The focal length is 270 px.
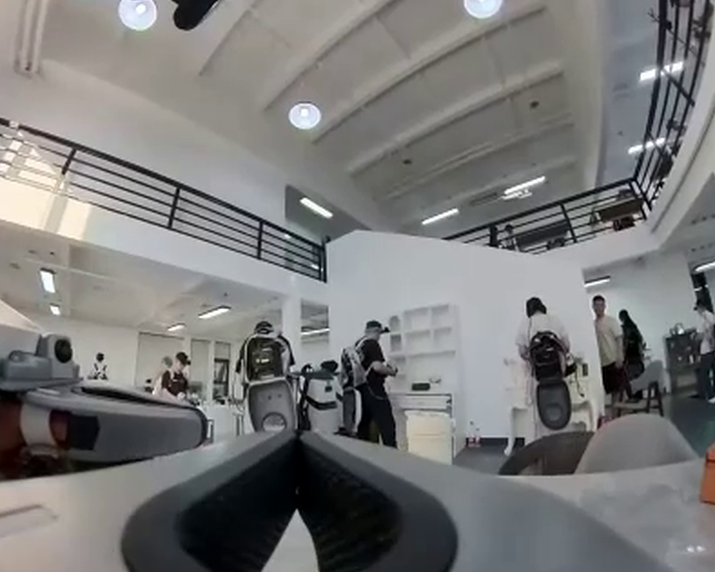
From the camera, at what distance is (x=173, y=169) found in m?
3.26

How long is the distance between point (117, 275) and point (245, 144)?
324.5 centimetres

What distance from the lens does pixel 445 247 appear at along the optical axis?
12.889ft

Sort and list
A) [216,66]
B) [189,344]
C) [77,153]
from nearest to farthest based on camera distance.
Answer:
[77,153] < [216,66] < [189,344]

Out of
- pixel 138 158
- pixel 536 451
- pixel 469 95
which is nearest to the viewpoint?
pixel 536 451

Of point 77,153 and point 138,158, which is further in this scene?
point 138,158

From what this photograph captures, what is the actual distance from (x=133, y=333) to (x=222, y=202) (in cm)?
466.1

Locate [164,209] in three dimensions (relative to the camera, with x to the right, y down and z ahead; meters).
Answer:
(-2.534, -1.062, 3.020)

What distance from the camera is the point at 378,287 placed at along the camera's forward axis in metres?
4.42

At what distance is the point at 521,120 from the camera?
543.7 cm

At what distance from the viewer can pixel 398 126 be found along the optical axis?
5.76m

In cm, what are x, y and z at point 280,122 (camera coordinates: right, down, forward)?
(-154.2, -355.4, 526.5)

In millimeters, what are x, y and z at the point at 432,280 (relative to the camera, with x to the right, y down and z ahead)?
(1067, -79, 3911)

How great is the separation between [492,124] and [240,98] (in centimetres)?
541.4

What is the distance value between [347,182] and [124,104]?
16.935 ft

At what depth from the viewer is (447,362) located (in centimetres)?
348.7

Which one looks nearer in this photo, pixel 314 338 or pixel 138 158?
pixel 138 158

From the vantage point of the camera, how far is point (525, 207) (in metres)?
7.48

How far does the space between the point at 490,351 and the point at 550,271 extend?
4.142ft

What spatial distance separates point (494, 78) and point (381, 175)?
346.2 cm

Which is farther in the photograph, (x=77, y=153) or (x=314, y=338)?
(x=314, y=338)

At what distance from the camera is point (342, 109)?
5.19 meters

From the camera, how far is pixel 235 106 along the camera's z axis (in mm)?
4355
